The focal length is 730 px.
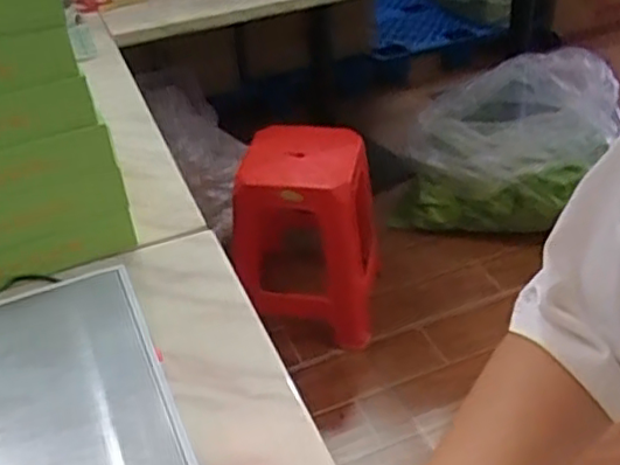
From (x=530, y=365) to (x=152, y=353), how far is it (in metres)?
0.414

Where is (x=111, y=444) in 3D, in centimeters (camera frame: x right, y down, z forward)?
(-16.6, 17.7, 61.3)

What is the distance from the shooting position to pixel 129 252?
3.385ft

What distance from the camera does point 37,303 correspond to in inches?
29.59

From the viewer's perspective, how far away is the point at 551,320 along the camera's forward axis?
1.296 ft

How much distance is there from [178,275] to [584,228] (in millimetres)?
709

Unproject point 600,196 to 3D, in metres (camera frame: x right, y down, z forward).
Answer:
(0.150, -0.018, 0.380)

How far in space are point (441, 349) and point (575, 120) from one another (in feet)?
2.401

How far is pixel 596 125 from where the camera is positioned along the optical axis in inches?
79.44

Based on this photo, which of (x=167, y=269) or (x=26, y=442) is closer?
(x=26, y=442)

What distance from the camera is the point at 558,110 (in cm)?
198.8

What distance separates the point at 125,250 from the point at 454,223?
1346 millimetres

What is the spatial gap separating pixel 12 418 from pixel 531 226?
1739 millimetres

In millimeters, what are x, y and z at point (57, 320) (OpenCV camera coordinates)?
(-250, 87, 728)

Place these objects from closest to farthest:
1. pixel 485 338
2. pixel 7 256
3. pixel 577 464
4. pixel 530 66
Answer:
pixel 577 464, pixel 7 256, pixel 485 338, pixel 530 66

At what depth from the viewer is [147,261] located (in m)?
1.028

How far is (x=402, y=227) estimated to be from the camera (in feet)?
7.401

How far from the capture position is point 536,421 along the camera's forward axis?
370 mm

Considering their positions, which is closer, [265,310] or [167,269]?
[167,269]

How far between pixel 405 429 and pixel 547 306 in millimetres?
1305

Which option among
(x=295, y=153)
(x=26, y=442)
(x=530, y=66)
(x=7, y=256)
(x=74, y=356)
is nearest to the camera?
(x=26, y=442)

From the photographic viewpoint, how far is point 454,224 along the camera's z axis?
2186mm

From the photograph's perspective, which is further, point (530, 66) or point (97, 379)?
point (530, 66)
